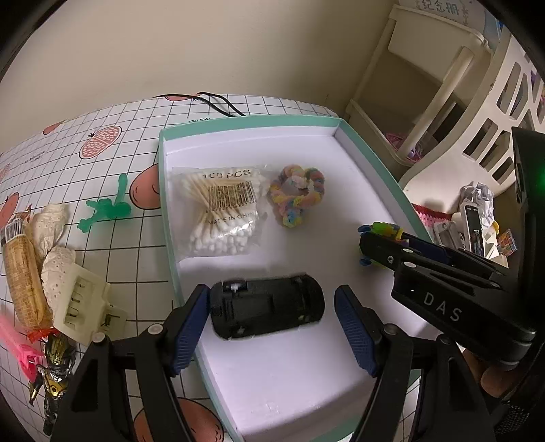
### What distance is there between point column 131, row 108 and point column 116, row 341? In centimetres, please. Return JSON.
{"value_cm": 33.1}

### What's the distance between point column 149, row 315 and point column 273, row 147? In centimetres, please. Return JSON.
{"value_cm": 20.6}

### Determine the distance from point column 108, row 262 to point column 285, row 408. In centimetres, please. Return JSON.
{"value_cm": 17.3}

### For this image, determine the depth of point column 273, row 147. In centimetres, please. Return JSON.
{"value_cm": 22.3}

